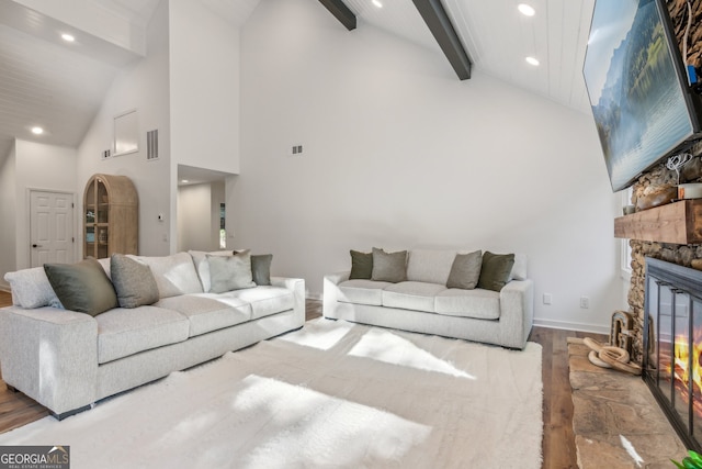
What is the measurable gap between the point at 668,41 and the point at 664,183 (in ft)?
3.23

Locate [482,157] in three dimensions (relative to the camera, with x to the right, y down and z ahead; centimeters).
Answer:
(158, -93, 439)

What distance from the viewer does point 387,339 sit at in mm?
3551

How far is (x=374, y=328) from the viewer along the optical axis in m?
3.92

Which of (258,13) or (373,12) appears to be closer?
(373,12)

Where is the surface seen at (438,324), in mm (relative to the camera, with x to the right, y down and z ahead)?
(872, 899, 3633)

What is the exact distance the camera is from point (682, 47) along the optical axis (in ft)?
4.56

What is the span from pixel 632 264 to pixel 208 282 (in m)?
3.58

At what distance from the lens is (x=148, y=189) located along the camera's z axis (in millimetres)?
5723

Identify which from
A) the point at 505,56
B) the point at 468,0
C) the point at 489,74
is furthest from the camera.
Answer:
the point at 489,74

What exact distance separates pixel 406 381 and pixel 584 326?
2.46 metres

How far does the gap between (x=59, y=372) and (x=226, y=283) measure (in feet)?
5.25

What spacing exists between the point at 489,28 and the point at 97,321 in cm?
377

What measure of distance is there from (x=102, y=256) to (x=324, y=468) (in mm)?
5812

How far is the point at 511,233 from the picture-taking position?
4238 mm

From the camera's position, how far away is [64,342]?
2.07m

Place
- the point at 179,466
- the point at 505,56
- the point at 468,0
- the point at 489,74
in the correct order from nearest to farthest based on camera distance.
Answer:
the point at 179,466
the point at 468,0
the point at 505,56
the point at 489,74

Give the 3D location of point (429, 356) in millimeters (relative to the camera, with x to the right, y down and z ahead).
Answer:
(671, 1042, 3111)

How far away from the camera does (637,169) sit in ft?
6.17

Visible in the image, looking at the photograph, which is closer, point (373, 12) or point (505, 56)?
point (505, 56)

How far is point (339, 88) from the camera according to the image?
5.39 m

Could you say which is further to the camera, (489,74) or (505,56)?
(489,74)

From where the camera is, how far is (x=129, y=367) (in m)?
2.40
